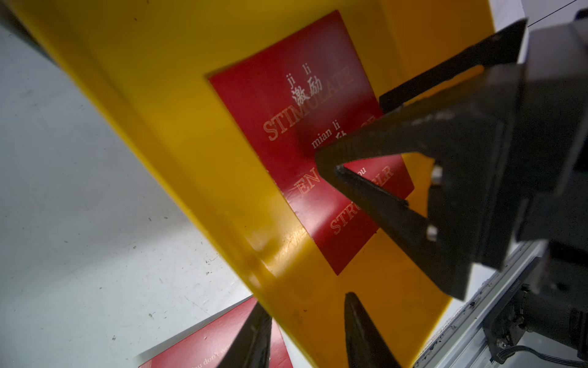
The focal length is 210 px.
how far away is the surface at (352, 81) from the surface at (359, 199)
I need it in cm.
8.4
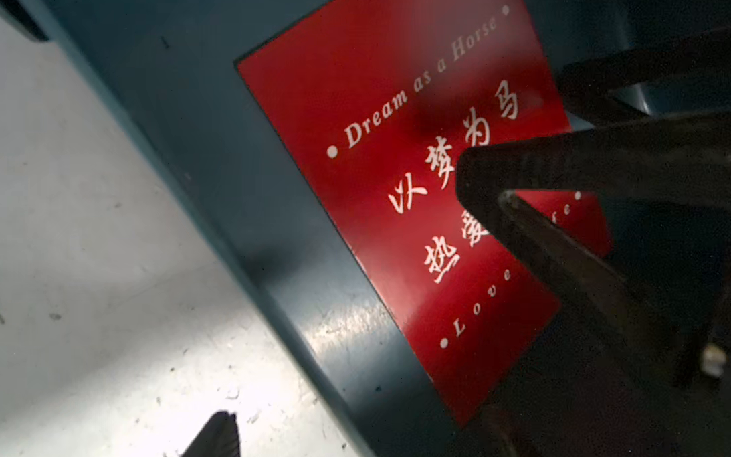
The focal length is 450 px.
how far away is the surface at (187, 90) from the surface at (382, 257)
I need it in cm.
7.3
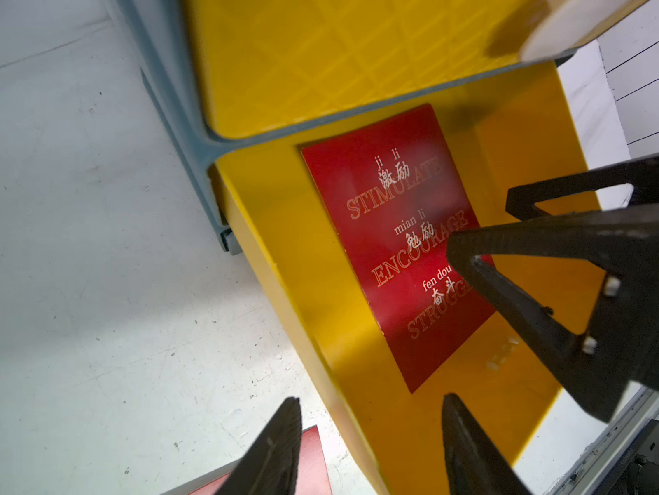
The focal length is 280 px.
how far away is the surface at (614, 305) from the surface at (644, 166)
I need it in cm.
10.1
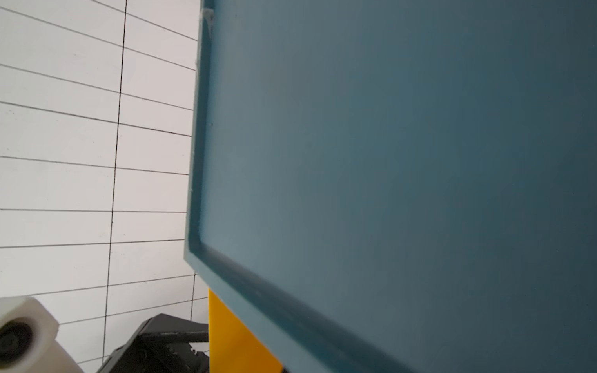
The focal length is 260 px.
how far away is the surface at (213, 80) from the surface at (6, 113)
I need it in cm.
56.4
